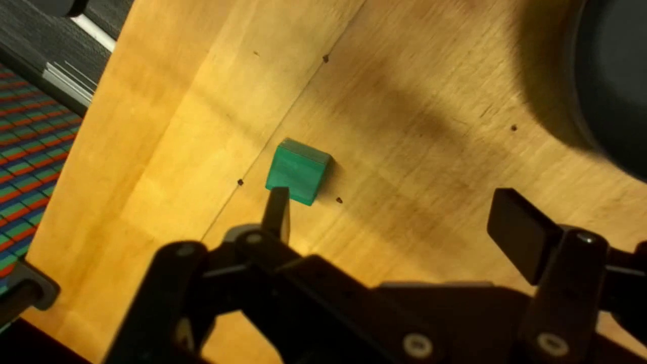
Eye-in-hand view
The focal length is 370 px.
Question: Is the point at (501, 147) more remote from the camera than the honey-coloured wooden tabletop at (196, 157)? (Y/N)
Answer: N

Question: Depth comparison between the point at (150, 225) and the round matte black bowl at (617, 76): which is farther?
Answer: point at (150, 225)

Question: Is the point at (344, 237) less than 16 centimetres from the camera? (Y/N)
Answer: N

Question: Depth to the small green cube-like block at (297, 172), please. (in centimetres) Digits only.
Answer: 27.7

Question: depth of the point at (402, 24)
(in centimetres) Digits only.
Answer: 25.8

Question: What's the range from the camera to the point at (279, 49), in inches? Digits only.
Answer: 10.9

